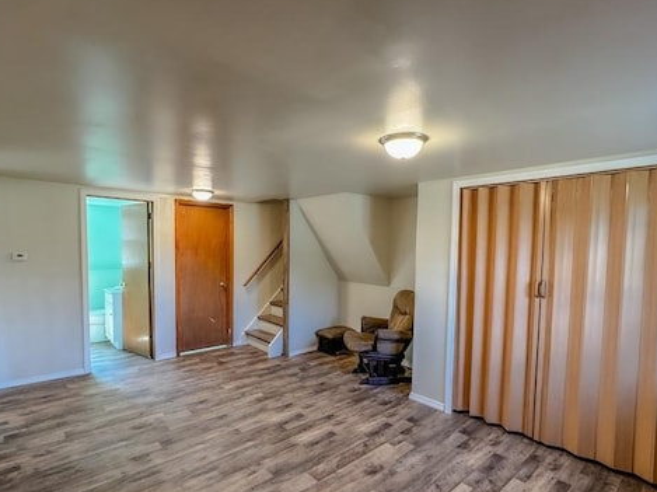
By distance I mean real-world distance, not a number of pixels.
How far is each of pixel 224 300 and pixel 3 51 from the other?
15.3 ft

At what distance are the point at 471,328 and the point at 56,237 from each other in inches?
174

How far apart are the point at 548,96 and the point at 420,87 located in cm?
56

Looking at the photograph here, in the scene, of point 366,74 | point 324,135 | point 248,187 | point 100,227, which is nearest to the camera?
point 366,74

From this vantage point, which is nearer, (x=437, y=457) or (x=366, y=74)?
(x=366, y=74)

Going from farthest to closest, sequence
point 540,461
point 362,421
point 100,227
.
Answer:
point 100,227 > point 362,421 > point 540,461

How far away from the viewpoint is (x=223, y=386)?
164 inches

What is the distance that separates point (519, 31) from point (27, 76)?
1792 millimetres

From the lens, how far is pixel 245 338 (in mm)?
5867

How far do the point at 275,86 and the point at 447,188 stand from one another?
2.47m

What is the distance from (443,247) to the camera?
12.3 ft

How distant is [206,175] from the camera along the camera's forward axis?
3.67 meters

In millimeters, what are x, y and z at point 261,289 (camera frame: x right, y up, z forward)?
(-1058, -694, 6072)

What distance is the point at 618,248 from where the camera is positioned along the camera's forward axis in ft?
9.02

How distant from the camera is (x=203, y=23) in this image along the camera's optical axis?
3.92 ft

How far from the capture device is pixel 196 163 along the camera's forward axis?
3.12 metres

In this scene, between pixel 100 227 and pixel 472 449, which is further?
pixel 100 227

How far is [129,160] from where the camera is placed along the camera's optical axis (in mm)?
3051

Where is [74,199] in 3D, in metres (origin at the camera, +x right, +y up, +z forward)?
(-2.84, 0.50, 4.36)

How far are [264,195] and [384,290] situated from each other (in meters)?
2.11

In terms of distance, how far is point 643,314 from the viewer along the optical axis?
2.64 metres

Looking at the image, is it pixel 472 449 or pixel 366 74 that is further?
pixel 472 449

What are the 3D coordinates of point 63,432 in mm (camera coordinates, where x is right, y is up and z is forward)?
(-2157, -1521, 3050)
